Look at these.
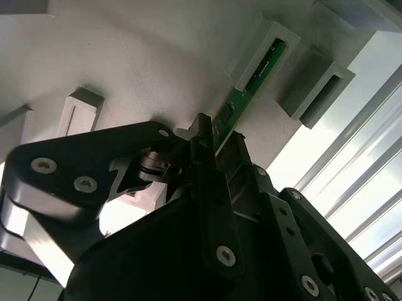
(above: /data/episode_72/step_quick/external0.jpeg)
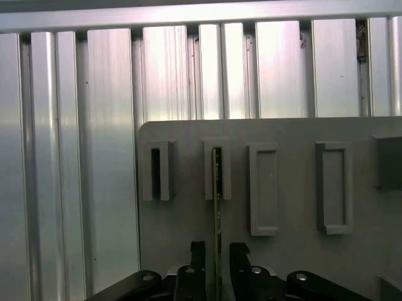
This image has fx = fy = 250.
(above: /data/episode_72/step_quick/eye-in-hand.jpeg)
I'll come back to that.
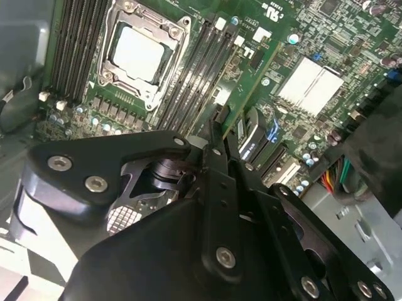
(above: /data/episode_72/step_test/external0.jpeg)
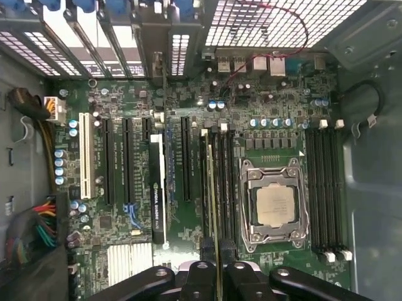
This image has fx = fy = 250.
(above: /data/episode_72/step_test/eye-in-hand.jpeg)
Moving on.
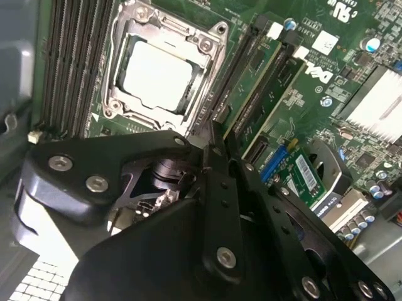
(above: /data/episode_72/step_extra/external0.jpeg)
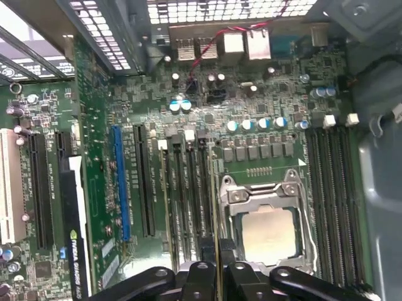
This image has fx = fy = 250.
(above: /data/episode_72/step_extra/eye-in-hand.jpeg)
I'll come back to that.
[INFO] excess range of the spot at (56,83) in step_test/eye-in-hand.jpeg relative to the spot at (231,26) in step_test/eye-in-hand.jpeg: 0.05 m
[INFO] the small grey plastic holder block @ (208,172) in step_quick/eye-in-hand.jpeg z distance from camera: 0.15 m
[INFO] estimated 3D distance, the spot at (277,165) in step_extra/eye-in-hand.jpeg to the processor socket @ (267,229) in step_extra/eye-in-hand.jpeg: 0.05 m
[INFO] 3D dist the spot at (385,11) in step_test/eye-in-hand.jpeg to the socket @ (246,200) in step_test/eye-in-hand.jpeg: 0.20 m
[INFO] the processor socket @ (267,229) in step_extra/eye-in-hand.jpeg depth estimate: 0.20 m
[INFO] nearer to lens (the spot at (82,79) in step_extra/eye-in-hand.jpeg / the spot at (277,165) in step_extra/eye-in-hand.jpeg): the spot at (82,79) in step_extra/eye-in-hand.jpeg
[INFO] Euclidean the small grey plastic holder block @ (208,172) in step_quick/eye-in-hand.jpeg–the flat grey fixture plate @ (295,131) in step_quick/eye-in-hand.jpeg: 0.07 m
